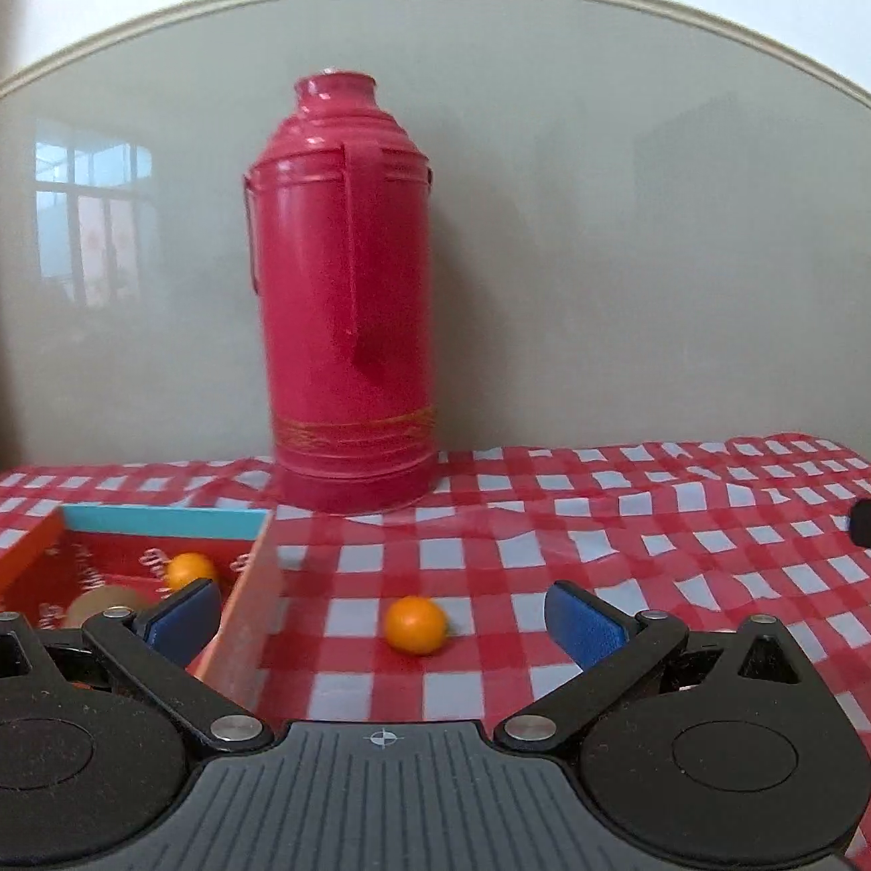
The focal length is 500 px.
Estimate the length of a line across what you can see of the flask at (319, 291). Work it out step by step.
Physical span ~ 13.6 cm
Opposite edges: (256, 293), (428, 290)
Span in pixels = sqrt((428 - 256)**2 + (293 - 290)**2) = 172 px
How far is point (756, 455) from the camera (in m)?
0.46
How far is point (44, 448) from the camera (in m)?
0.57
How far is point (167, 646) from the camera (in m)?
0.10
